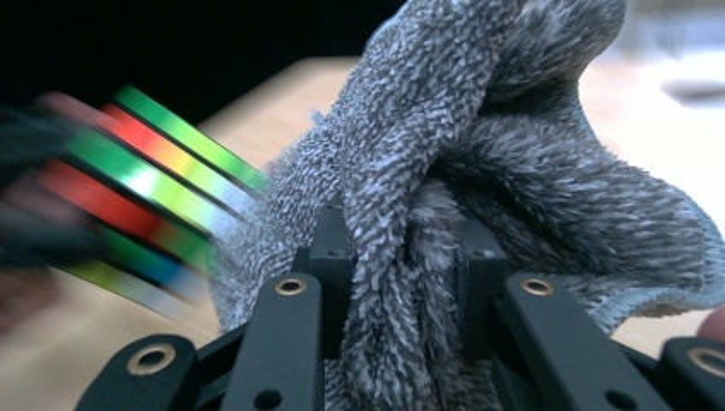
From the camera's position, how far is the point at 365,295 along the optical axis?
3.00 inches

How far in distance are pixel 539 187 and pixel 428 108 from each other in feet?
0.113

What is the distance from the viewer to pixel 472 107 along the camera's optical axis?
86mm

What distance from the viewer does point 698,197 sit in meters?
0.231

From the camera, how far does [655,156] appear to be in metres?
0.268

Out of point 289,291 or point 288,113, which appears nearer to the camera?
point 289,291

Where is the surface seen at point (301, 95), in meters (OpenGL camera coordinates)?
(-0.089, 0.168, -0.559)

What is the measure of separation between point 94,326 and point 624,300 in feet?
1.138

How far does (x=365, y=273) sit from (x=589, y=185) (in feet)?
0.192

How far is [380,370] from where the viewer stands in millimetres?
75

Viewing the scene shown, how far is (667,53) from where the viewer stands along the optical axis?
14.68 inches

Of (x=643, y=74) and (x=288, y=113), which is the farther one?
(x=288, y=113)

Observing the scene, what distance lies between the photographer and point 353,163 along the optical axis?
8.9 cm

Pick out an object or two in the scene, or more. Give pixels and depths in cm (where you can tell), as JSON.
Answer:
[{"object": "cube", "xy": [146, 190]}, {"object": "cloth", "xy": [479, 172], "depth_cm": 9.8}]

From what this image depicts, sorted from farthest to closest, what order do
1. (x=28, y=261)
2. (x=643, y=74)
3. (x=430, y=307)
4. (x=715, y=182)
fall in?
(x=643, y=74) → (x=715, y=182) → (x=28, y=261) → (x=430, y=307)

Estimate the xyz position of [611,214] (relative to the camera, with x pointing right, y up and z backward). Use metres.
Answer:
(0.059, -0.002, -0.087)

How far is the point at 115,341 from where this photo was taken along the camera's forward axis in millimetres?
270

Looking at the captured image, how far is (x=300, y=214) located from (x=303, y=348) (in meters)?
0.060
